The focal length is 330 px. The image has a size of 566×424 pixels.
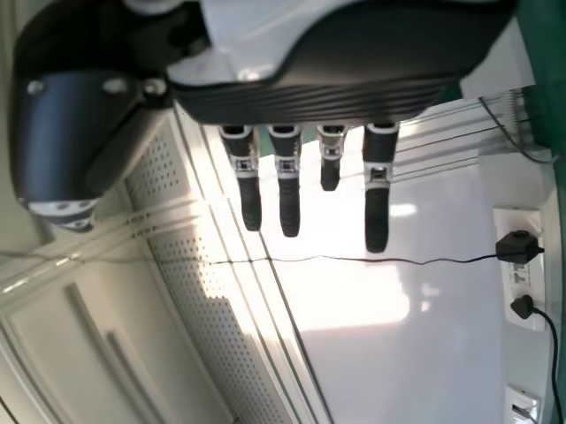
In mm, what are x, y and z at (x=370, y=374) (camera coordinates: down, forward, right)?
(394, 742, 164)

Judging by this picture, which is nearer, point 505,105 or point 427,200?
point 505,105

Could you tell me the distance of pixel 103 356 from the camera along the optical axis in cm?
67.9

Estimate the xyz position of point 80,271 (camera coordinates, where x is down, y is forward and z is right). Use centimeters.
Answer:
(14.5, 70.2, -54.1)

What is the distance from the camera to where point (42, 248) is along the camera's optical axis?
627mm

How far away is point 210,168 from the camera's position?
736mm

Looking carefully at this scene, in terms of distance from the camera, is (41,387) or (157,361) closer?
(41,387)

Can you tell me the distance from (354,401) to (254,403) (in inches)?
12.58

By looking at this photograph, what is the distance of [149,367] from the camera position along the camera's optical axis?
0.79 m

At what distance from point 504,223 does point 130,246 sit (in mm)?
886

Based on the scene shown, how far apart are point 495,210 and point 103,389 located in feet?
2.96

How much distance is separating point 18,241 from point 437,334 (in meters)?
0.94

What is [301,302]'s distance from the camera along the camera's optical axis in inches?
29.95

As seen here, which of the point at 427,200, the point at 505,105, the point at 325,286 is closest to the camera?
the point at 505,105

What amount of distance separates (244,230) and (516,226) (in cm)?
55.0

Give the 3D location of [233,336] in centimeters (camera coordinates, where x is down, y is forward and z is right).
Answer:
(33.9, 85.8, -18.8)

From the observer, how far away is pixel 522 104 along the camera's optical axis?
1.448 feet

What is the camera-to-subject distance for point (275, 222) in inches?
28.66

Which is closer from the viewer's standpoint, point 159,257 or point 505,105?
point 505,105

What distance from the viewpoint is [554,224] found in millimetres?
401

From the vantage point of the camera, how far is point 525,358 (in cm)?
50.7

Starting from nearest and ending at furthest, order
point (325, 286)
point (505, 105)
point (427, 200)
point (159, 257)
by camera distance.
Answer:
1. point (505, 105)
2. point (427, 200)
3. point (325, 286)
4. point (159, 257)

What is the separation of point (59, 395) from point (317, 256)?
65.1cm
